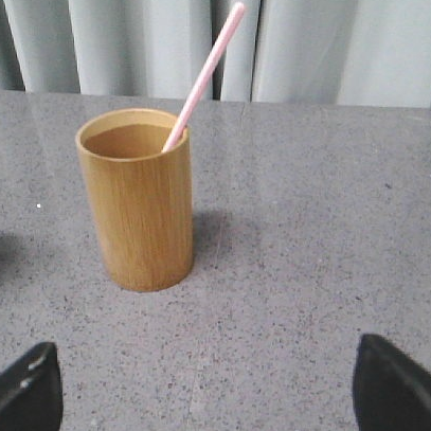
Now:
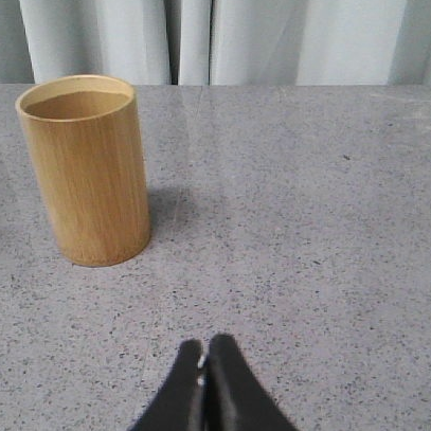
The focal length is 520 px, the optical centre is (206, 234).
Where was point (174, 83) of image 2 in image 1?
[216, 97]
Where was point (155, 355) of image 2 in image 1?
[201, 387]
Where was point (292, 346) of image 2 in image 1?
[334, 386]
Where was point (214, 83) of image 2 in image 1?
[256, 99]
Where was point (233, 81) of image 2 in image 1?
[275, 97]
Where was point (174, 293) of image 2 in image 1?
[219, 324]
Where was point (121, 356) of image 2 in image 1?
[169, 386]
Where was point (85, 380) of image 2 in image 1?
[136, 409]
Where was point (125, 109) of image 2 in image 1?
[179, 149]
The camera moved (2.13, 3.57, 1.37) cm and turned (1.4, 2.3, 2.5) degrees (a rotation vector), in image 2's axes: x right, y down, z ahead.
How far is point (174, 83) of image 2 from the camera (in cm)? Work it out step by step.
Match in image 1: (216, 97)
Lens distortion: small
Without the rotation = (216, 97) rotated by (-1.4, -2.3, -2.5) degrees = (189, 111)
Disparity in y = 111 - 83 = 28 px
Pixels from centre = 111 - 234 = -123 px
Depth = (focal length * move down - pixels from centre * move ahead) / disparity = (520 * 3.57 - (-123) * 1.37) / 28 = (1856.4 - (-168.51)) / 28 = 2024.91 / 28 = 72.3 cm
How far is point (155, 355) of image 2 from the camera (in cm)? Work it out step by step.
Match in image 1: (201, 387)
Lens distortion: small
Without the rotation = (201, 387) rotated by (-1.4, -2.3, -2.5) degrees = (187, 402)
Disparity in y = 402 - 355 = 47 px
Pixels from centre = 402 - 234 = 168 px
Depth = (focal length * move down - pixels from centre * move ahead) / disparity = (520 * 3.57 - 168 * 1.37) / 47 = (1856.4 - 230.16) / 47 = 1626.24 / 47 = 34.6 cm
